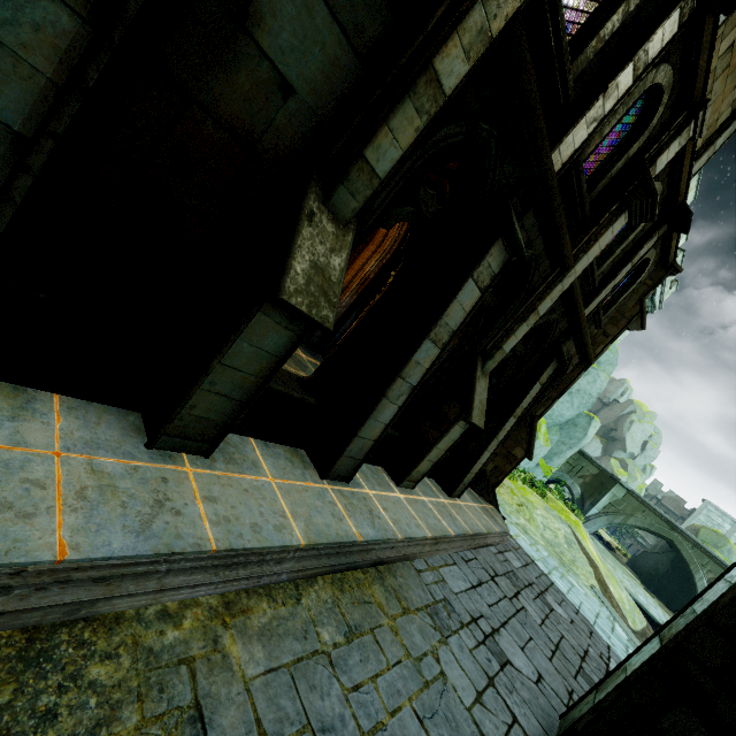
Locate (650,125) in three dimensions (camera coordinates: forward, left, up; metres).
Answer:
(6.54, -5.02, 4.30)

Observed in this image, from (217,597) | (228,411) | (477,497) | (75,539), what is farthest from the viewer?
(477,497)

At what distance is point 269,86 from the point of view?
3.04m

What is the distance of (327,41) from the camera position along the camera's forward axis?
10.1ft

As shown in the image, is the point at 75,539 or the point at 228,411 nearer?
the point at 75,539

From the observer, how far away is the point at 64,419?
320 cm

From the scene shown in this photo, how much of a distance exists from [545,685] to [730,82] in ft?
46.7

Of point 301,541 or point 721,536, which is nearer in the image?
point 301,541

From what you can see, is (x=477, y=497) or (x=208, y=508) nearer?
(x=208, y=508)

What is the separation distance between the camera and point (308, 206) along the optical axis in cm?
344

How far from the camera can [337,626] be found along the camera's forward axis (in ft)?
12.6

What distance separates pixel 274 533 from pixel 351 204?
138 inches

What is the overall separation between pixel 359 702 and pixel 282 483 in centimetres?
231

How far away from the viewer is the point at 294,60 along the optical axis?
119 inches

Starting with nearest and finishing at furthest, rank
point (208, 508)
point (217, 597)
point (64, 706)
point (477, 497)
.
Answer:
point (64, 706) → point (217, 597) → point (208, 508) → point (477, 497)

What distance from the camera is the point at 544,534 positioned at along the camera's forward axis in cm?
1559

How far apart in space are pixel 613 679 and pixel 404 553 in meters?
3.11

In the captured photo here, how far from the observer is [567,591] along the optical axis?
11.1 meters

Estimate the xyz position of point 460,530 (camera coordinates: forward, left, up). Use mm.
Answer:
(7973, -2006, -3525)

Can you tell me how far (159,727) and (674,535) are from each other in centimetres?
3502

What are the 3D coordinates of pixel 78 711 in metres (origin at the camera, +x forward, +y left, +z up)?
(2.05, 1.61, -1.91)

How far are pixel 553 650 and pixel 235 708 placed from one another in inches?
276

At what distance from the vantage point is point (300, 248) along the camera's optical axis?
3348mm
